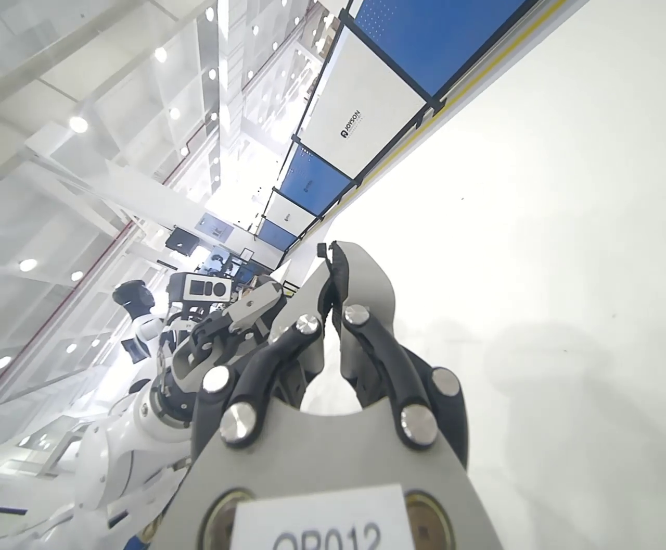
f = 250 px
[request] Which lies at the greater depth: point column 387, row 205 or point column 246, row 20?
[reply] point column 246, row 20
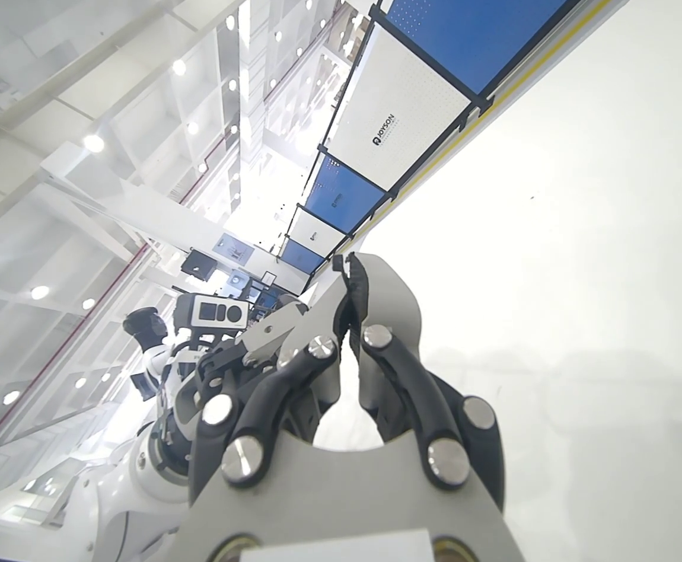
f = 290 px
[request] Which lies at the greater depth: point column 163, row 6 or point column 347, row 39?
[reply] point column 347, row 39
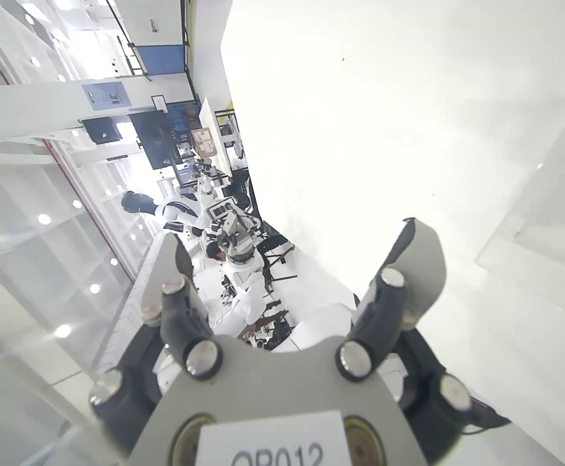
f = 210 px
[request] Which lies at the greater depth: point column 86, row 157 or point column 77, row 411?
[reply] point column 86, row 157
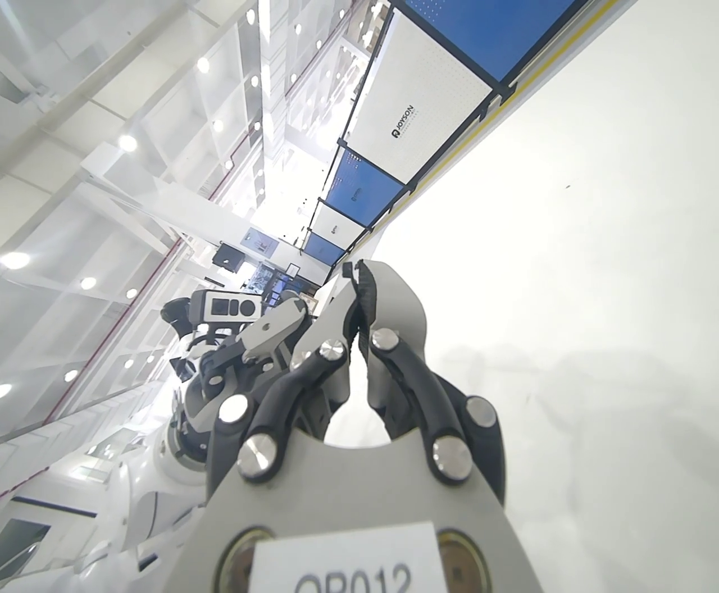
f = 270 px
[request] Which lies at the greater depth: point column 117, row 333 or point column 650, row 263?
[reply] point column 117, row 333
